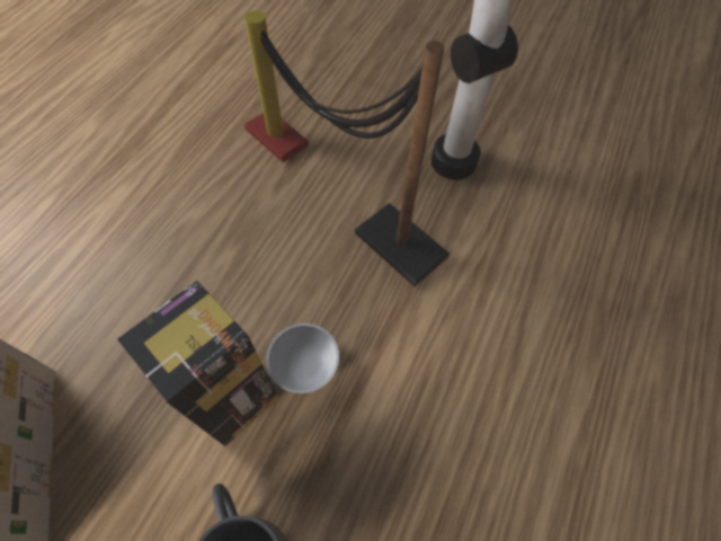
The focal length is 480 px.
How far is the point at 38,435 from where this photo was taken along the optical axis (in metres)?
0.510

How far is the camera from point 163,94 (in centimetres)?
80.7

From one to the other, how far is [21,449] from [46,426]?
0.052 m

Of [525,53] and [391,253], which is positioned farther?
[525,53]

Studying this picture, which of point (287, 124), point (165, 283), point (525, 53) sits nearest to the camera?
point (165, 283)

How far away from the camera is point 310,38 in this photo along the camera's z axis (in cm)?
88.6

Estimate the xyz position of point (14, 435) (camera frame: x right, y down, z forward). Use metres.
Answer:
(-0.338, 0.161, 0.470)

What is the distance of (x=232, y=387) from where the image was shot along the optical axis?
438 millimetres

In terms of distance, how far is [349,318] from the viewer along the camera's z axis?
613 millimetres

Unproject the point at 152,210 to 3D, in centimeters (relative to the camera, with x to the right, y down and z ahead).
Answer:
(-29.8, -8.6, 69.0)

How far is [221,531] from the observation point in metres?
0.457

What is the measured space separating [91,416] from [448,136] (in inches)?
22.65

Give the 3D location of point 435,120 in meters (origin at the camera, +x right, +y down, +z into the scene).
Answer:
(0.123, -0.247, 0.790)

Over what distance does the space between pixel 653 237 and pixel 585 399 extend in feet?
0.905

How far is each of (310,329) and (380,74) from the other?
496 millimetres

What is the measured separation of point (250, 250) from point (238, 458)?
0.268 meters

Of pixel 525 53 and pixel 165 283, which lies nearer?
pixel 165 283

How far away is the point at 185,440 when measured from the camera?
1.763ft

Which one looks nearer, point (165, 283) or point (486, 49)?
point (486, 49)

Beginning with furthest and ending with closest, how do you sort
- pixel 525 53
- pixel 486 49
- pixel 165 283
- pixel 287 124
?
1. pixel 525 53
2. pixel 287 124
3. pixel 165 283
4. pixel 486 49

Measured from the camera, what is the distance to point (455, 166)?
69.9 cm

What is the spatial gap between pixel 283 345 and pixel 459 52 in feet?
1.332

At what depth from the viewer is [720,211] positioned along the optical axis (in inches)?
27.91
